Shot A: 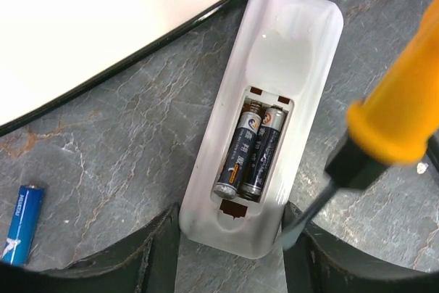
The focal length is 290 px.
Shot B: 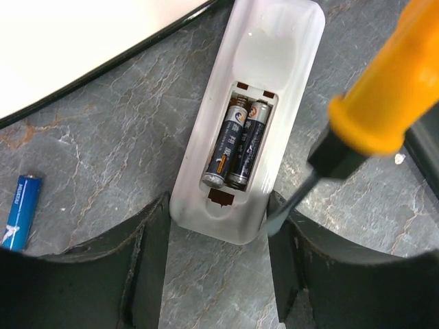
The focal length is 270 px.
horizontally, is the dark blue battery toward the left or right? left
